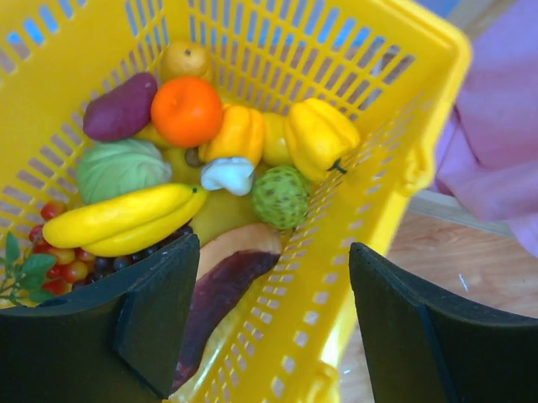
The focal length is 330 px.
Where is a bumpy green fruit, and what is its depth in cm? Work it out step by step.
Position in the image: (281, 193)
Edge pixels: (280, 165), (280, 228)
Size in pixels = 228 - 165 = 63 px
Physical size ~ 7.5 cm
Depth = focal length * physical size / size in pixels = 330 * 7.5 / 63 = 39.3 cm
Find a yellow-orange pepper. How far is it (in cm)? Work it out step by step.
Position in the image: (239, 138)
Edge pixels: (230, 157), (234, 105)
Size in pixels = sqrt((234 - 230)**2 + (157 - 105)**2) = 52 px
Physical size ~ 6.0 cm
Depth = focal length * physical size / size in pixels = 330 * 6.0 / 52 = 38.1 cm
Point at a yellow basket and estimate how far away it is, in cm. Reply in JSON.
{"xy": [382, 59], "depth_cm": 31.1}
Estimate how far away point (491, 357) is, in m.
0.052
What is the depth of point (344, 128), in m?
0.361
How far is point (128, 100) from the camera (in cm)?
33.6
